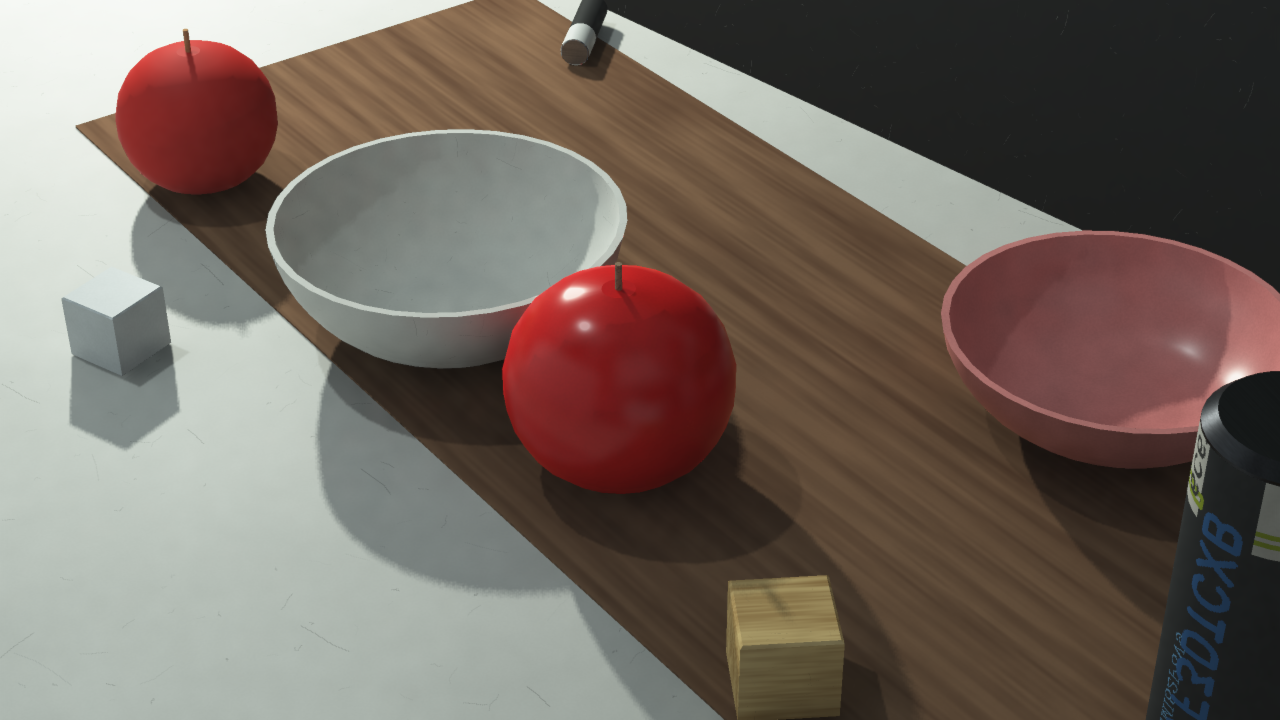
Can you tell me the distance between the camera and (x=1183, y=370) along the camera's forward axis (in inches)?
33.05

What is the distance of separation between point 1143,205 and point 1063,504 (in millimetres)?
612

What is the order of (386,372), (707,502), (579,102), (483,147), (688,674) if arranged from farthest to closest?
1. (579,102)
2. (483,147)
3. (386,372)
4. (707,502)
5. (688,674)

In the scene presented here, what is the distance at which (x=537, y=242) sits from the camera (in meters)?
0.90

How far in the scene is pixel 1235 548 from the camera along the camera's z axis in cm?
60.0

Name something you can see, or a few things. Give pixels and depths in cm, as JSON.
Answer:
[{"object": "battery", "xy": [583, 31], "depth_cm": 106.0}]

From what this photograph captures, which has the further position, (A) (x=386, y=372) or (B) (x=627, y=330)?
(A) (x=386, y=372)

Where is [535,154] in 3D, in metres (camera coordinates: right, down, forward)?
(-0.043, -0.085, 0.900)

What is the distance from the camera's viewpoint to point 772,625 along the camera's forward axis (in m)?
0.68

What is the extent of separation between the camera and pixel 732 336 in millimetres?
868

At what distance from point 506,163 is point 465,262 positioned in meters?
0.04

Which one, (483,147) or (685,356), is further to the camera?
(483,147)

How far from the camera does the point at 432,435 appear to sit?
81.5 cm

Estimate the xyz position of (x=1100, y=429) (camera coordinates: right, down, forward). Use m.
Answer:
(0.159, 0.024, 0.751)

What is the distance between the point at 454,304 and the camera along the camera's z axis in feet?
2.89

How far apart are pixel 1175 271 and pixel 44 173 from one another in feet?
1.63

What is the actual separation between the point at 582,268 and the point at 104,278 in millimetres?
189

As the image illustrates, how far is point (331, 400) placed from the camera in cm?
83.5
